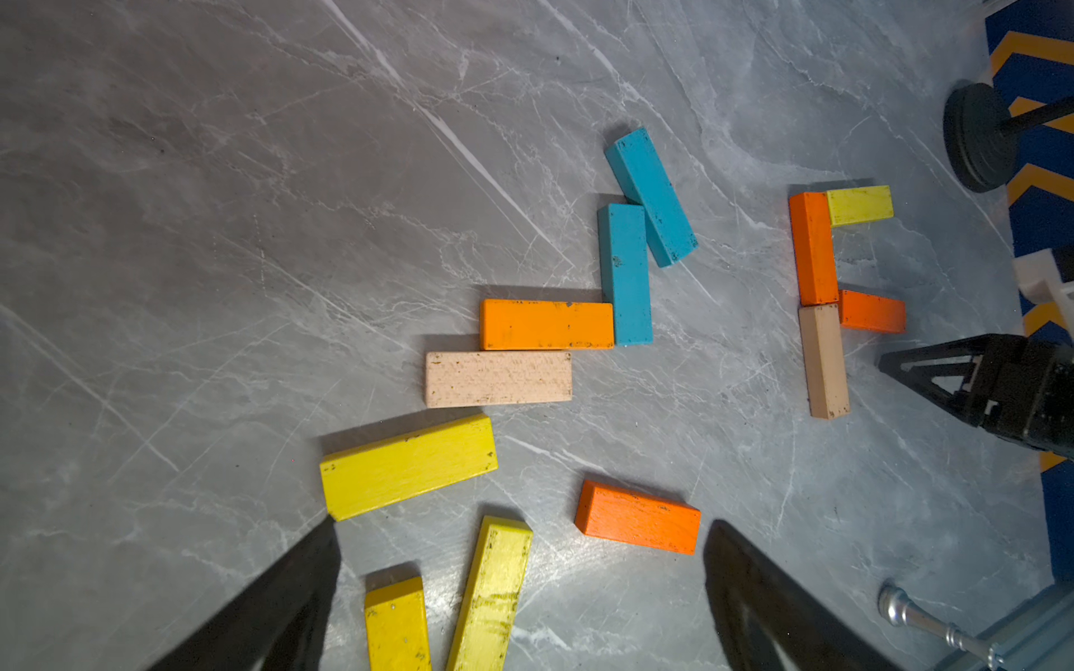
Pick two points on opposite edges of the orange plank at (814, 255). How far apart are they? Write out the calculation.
Physical size ≈ 8.9 cm
Edges: (807, 193), (820, 304)
Size in the image = √((820 − 807)² + (304 − 193)²) = 112 px
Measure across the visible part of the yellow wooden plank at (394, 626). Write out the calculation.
Physical size ≈ 2.9 cm
Edges: (366, 629), (426, 623)
Size in the image = √((426 − 366)² + (629 − 623)²) = 60 px
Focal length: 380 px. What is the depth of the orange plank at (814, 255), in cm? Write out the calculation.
Distance = focal length × physical size ÷ size in the image = 380 × 8.9 ÷ 112 = 30.2 cm
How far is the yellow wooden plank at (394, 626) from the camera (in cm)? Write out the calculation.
Distance = focal length × physical size ÷ size in the image = 380 × 2.9 ÷ 60 = 18.4 cm
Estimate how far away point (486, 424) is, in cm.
21.3
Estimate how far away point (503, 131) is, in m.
0.243
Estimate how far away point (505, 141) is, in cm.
24.3
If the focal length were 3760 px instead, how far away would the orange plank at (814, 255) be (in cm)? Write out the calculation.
Distance = focal length × physical size ÷ size in the image = 3760 × 8.9 ÷ 112 = 298.8 cm
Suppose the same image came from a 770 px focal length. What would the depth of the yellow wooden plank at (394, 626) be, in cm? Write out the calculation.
Distance = focal length × physical size ÷ size in the image = 770 × 2.9 ÷ 60 = 37.2 cm
